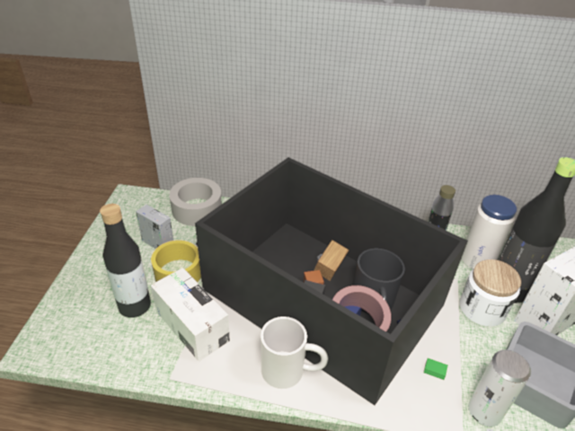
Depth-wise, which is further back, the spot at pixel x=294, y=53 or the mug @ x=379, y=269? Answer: The spot at pixel x=294, y=53.
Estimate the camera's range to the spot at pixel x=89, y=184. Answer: 258 cm.
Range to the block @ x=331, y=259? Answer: 97 cm.
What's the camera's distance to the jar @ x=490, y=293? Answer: 87 cm.
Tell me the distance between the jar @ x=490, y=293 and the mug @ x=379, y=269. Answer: 20 cm.
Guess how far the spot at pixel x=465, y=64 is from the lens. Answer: 115 cm.
